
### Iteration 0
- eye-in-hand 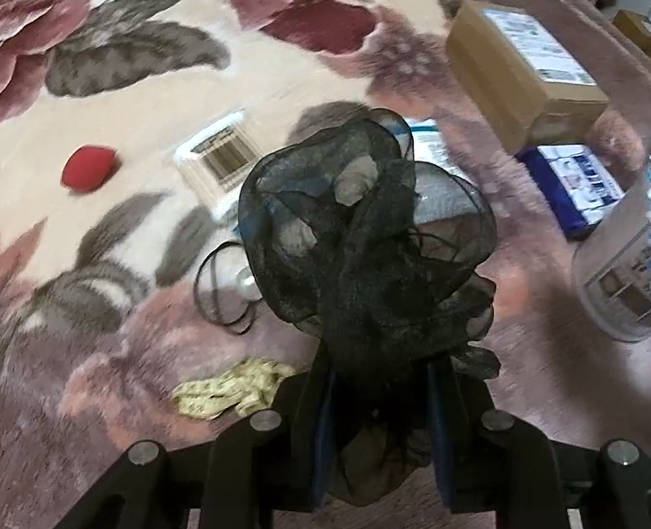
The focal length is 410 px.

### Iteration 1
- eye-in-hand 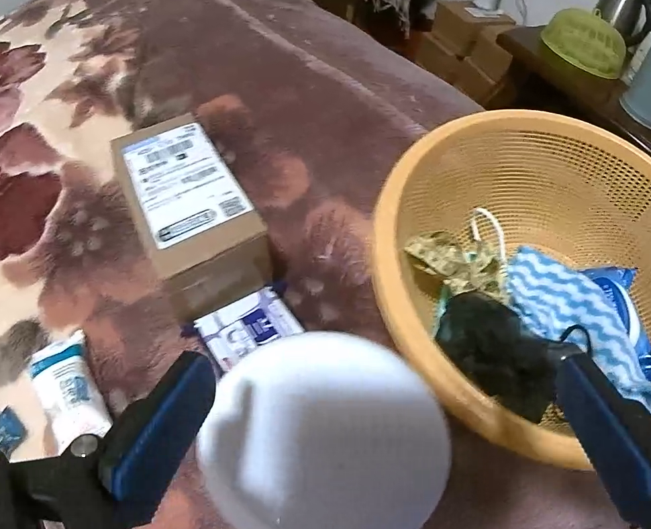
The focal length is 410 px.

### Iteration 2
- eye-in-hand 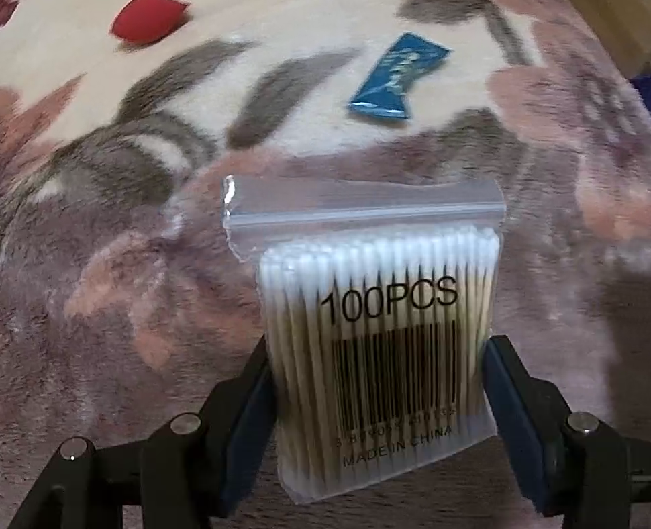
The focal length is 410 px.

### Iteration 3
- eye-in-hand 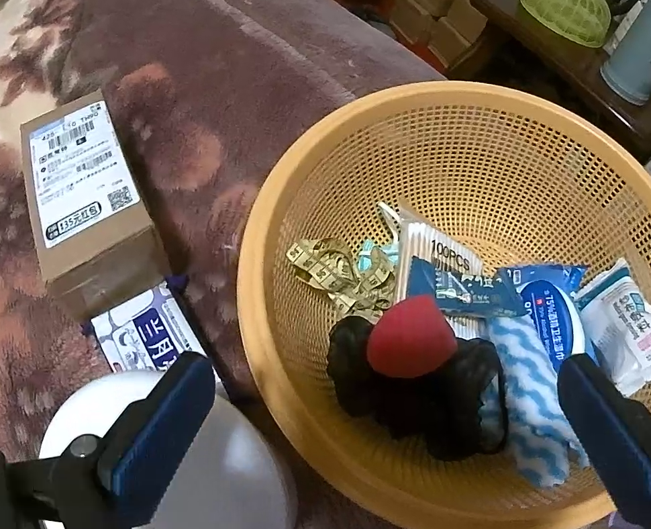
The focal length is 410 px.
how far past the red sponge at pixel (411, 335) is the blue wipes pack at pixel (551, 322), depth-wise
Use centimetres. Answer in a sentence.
Depth difference is 4.5cm.
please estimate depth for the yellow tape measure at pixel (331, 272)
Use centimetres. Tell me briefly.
Roughly 22.5cm.
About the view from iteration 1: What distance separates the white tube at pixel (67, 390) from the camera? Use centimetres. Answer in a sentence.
That's 24.8cm.
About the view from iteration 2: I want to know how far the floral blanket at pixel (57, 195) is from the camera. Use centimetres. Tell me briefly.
20.4cm, roughly.
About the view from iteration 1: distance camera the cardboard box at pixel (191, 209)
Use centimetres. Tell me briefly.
About 29.7cm from the camera.
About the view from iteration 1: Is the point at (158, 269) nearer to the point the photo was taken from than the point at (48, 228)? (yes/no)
Yes.
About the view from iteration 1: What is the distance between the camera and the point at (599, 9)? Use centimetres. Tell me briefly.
85.5cm or so.
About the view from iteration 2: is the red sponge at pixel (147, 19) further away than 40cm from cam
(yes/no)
No.
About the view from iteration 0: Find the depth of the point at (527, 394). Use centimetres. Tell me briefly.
Roughly 23.9cm.
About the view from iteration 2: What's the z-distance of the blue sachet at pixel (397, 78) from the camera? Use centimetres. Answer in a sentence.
The blue sachet at pixel (397, 78) sits about 22.1cm away.
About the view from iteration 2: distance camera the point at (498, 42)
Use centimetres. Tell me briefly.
Depth: 25.1cm.
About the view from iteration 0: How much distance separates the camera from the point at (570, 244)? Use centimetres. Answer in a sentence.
I'd estimate 31.0cm.
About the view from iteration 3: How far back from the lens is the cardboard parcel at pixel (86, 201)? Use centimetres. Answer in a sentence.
It's 25.1cm away.
